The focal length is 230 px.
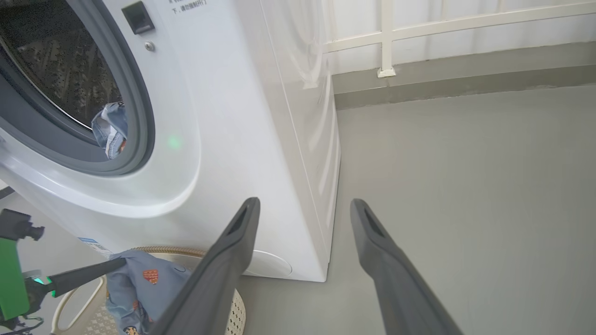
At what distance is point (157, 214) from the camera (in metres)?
0.34

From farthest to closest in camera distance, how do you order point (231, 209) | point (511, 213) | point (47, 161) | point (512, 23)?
point (512, 23)
point (511, 213)
point (47, 161)
point (231, 209)

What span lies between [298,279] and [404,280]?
1.223 feet

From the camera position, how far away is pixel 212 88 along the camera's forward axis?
0.619ft

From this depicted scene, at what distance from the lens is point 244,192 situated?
269mm

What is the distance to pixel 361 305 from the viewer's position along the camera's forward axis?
36.4 cm

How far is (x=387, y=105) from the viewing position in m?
0.84

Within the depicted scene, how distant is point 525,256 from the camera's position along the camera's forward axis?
35.8 centimetres

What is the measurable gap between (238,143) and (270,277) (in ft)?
0.98

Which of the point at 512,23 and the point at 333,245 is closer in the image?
the point at 333,245

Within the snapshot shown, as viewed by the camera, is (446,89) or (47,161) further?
(446,89)

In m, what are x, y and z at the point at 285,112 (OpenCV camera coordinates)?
(-0.015, -0.055, 0.228)

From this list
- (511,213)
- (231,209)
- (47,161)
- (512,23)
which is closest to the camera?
(231,209)

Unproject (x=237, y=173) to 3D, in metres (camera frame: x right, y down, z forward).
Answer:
(-0.069, 0.006, 0.250)

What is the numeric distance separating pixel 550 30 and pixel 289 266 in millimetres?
1184

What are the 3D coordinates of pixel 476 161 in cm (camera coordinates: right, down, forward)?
(42.7, -1.7, 54.6)

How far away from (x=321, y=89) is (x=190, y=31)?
0.890 feet

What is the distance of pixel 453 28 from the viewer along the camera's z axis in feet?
2.45

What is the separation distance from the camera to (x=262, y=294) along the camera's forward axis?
41.4 cm

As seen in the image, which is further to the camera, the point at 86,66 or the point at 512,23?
the point at 512,23

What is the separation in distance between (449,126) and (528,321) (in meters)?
0.53

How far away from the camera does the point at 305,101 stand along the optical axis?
11.81 inches

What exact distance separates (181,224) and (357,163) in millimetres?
461
